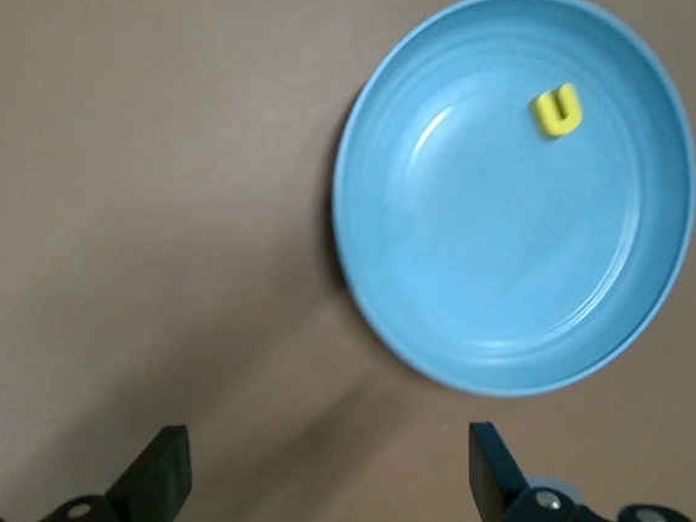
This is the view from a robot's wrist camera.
pixel (675,457) z distance from camera ... 29 cm.
pixel (302,71) camera range ... 22 cm.
line length pixel (363,112) to pixel (376,206) ... 4 cm.
pixel (363,112) camera depth ... 21 cm.
pixel (504,132) camera depth ... 24 cm.
pixel (167,332) distance to camera ... 22 cm.
